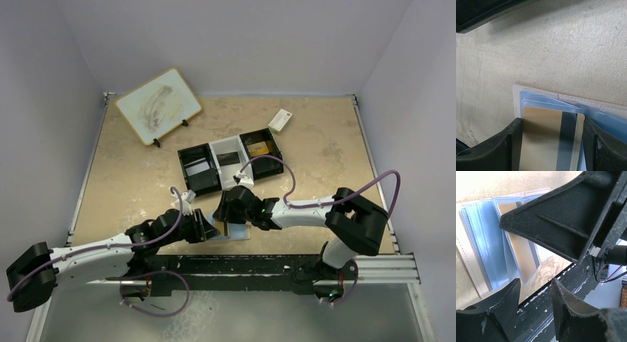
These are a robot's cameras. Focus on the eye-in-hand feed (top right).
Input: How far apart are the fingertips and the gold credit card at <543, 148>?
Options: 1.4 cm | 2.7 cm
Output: 2.7 cm
